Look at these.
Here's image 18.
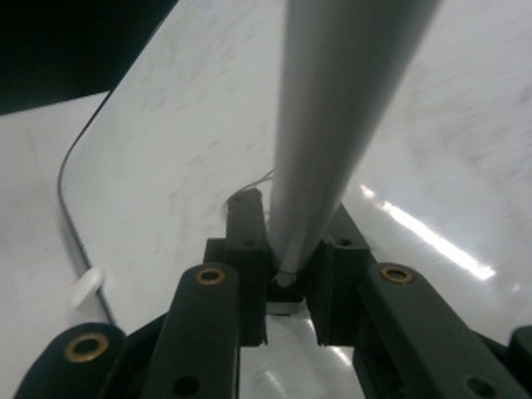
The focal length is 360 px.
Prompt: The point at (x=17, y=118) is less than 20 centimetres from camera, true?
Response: no

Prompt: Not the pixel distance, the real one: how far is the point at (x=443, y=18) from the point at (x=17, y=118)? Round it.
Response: 42 centimetres

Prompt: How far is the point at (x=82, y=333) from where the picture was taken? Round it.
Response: 6 centimetres

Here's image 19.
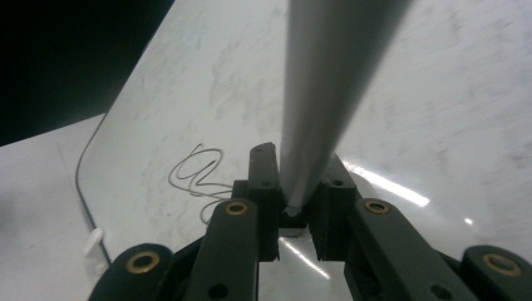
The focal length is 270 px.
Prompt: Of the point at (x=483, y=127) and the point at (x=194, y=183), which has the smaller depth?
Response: the point at (x=483, y=127)

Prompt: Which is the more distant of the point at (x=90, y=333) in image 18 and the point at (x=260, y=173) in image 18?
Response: the point at (x=260, y=173) in image 18

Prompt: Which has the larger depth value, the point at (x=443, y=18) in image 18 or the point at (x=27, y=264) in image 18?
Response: the point at (x=27, y=264) in image 18

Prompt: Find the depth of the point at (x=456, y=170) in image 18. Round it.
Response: 10 centimetres

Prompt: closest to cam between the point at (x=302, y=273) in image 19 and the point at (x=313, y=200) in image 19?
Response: the point at (x=313, y=200) in image 19

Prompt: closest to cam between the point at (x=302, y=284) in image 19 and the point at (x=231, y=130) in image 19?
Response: the point at (x=302, y=284) in image 19

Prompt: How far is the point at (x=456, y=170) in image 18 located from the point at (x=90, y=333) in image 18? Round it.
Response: 10 centimetres

